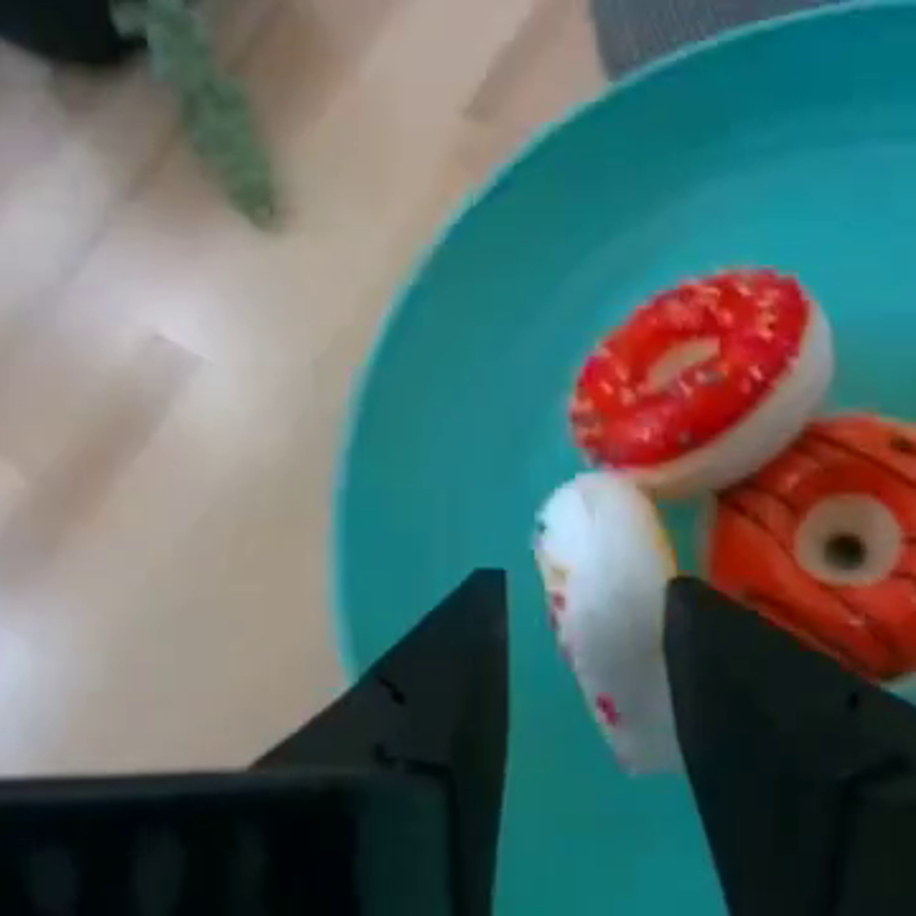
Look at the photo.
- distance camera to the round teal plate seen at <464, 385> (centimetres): 17.5
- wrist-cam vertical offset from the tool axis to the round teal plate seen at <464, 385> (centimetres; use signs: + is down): -1.2
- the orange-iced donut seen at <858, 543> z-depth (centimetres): 13.6
